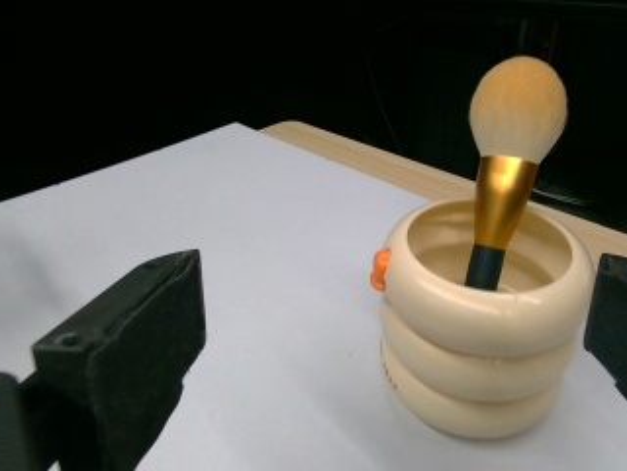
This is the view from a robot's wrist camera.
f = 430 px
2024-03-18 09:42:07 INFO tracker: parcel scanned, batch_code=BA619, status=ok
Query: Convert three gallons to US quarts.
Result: Three US gallons equal 12 US quarts.
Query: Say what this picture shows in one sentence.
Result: The picture shows a soft makeup brush with a gold and black handle standing in a rounded cream pot on a white surface, between the dark jaws of a gripper.
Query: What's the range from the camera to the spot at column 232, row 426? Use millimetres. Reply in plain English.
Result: Approximately 245 mm.
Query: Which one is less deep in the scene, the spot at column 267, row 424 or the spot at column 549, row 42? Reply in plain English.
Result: The closer one is the spot at column 267, row 424.
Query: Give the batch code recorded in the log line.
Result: The batch code is BA619.
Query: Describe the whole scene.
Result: A cream-coloured, ridged pot with a small orange detail on its side stands on a white surface, with a fluffy makeup brush upright inside it. Dark gripper jaws show at the left and right edges. A strip of light wood runs along the far edge of the white surface, and the background is almost black.
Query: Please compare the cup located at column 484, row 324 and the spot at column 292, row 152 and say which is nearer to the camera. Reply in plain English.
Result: That would be the cup located at column 484, row 324.
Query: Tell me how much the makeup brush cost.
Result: I can't tell what the brush cost from a photo.
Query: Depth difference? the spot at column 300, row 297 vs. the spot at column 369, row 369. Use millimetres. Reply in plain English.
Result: Something like 61 mm.
